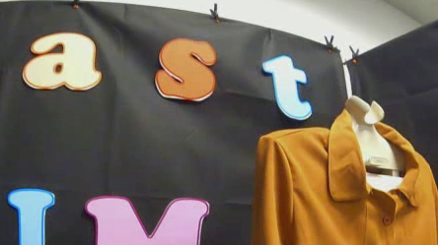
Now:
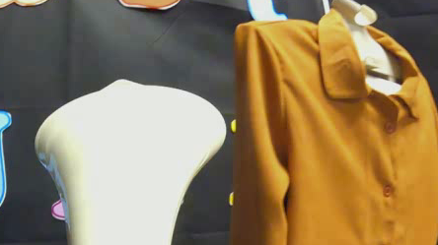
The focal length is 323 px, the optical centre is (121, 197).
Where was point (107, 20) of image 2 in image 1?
[146, 109]
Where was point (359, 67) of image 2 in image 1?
[361, 170]
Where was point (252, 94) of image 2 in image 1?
[267, 199]
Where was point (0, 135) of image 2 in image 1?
[43, 212]
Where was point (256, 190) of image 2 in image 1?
out of view
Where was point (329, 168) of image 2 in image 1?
out of view
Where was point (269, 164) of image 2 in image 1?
out of view
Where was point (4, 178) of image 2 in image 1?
out of view
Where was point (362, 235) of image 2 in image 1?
out of view
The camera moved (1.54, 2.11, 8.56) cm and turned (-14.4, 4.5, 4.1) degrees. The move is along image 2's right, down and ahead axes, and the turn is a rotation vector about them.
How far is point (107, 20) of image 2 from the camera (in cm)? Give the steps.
In image 1: (146, 109)
Lens distortion: too large to triangulate
Depth by eye ≈ 74.4 cm
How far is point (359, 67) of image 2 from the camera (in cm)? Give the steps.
In image 1: (361, 170)
Lens distortion: too large to triangulate
Depth by eye ≈ 28.1 cm
